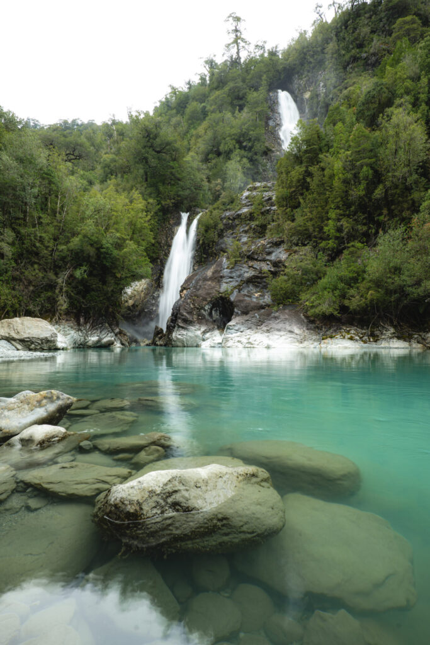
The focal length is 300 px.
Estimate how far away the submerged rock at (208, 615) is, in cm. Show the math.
Endpoints: (183, 618), (241, 618)
True size ~ 20.6 cm
Size in the image = 241 - 183 = 58 px
Distance from the camera = focal length * true size / size in the image = 300 * 20.6 / 58 = 106.6 cm
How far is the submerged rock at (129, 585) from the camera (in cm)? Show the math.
Endpoints: (91, 571), (178, 618)
True size ~ 40.5 cm
Size in the image = sqrt((178 - 91)**2 + (618 - 571)**2) = 99 px
Distance from the camera = focal length * true size / size in the image = 300 * 40.5 / 99 = 122.7 cm
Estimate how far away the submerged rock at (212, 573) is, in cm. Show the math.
Endpoints: (191, 573), (230, 573)
True size ~ 17.1 cm
Size in the image = 230 - 191 = 39 px
Distance from the camera = focal length * true size / size in the image = 300 * 17.1 / 39 = 131.5 cm
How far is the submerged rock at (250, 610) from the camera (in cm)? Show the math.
Endpoints: (250, 584), (250, 632)
True size ~ 18.1 cm
Size in the image = 632 - 584 = 48 px
Distance from the camera = focal length * true size / size in the image = 300 * 18.1 / 48 = 113.1 cm
